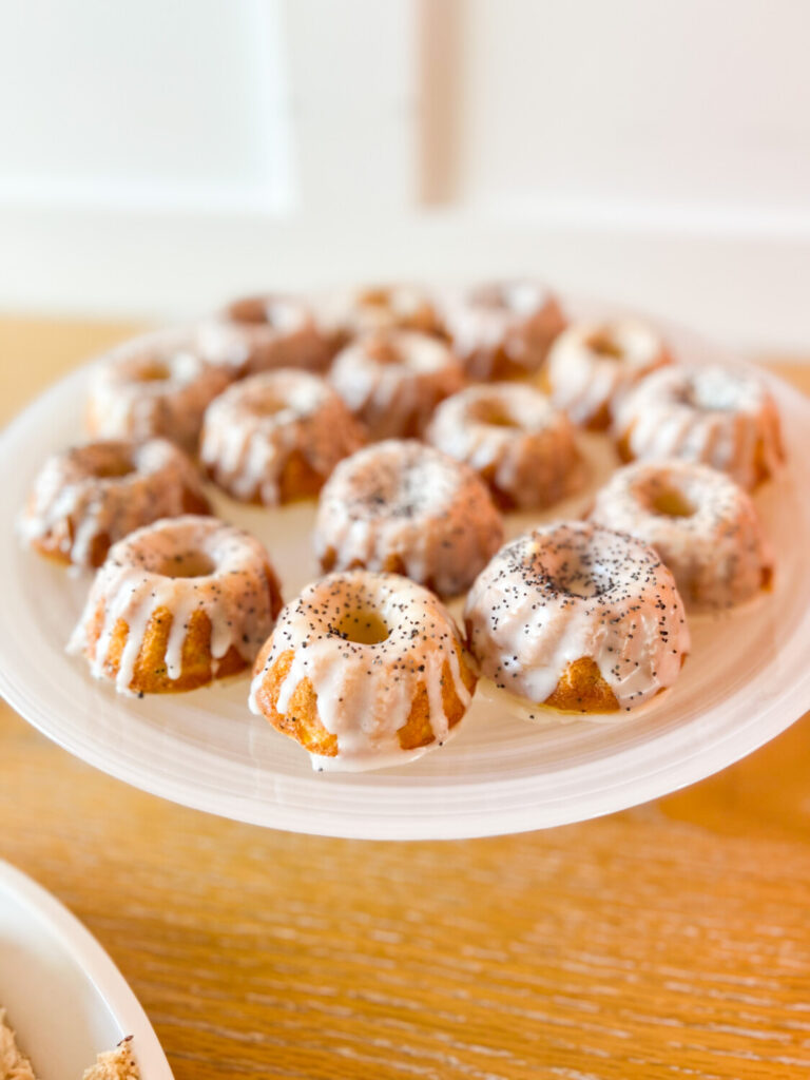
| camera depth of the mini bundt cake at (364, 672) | 414mm |
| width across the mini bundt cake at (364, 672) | 59mm |
